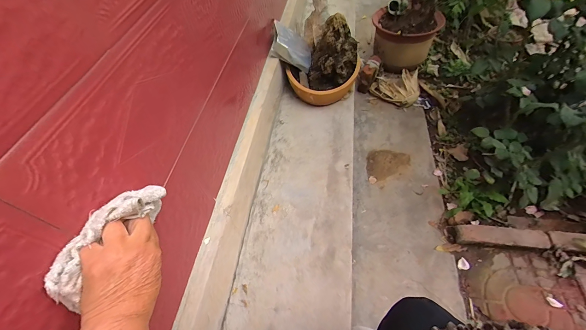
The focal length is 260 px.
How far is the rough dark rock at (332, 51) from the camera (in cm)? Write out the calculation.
Opposite edges: (339, 13), (324, 90)
Actual size ≈ 29.2 cm
Apparent size = √((339 - 324)² + (90 - 13)²) = 78 px
Depth = focal length × actual size / apparent size = 260 × 29.2 / 78 = 97.3 cm
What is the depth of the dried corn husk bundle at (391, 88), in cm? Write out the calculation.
Opposite edges: (368, 90), (420, 90)
Actual size ≈ 23.7 cm
Apparent size = 420 - 368 = 52 px
Depth = focal length × actual size / apparent size = 260 × 23.7 / 52 = 118.5 cm
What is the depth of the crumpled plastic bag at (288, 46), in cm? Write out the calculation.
Opposite edges: (274, 20), (307, 72)
Actual size ≈ 24.3 cm
Apparent size = √((307 - 274)² + (72 - 20)²) = 62 px
Depth = focal length × actual size / apparent size = 260 × 24.3 / 62 = 101.9 cm
